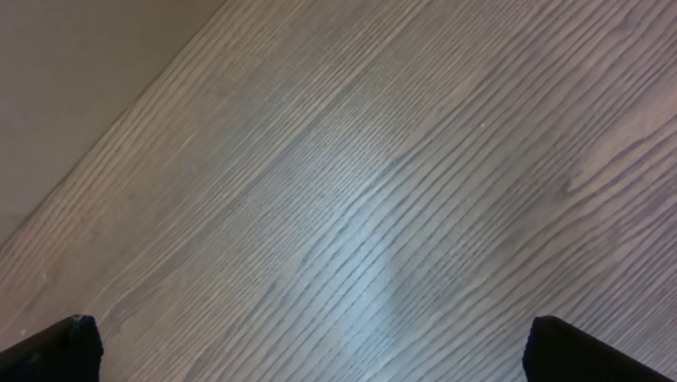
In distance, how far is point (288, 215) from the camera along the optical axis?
17.29 inches

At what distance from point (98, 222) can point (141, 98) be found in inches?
5.69

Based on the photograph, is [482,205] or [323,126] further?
[323,126]

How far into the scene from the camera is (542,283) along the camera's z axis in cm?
39.3

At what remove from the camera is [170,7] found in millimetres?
433

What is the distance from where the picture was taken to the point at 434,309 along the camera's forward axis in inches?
15.99

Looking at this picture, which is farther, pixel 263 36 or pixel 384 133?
pixel 263 36

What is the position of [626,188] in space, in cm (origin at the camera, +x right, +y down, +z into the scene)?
(23.9, -0.2, 39.0)

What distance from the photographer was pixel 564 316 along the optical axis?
1.271 feet

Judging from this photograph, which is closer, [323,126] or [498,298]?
[498,298]

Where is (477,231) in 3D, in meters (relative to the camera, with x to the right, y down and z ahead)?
(0.122, 0.036, 0.407)

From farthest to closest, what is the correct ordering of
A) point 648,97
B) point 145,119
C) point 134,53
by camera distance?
point 145,119 → point 134,53 → point 648,97

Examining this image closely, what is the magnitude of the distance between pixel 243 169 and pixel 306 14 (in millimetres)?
174

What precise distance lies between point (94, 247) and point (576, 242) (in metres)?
0.474

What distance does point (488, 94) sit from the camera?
1.374 ft

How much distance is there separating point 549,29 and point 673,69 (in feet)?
0.340

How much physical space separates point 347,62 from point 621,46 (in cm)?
24.1

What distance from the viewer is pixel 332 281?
0.425 meters

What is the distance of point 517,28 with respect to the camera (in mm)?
421

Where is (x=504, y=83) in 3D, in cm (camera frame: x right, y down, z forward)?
(15.1, -9.8, 41.7)

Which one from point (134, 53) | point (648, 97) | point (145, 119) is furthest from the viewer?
point (145, 119)

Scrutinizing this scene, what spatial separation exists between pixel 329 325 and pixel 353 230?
0.091 meters

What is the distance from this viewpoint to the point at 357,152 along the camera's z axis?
0.434m
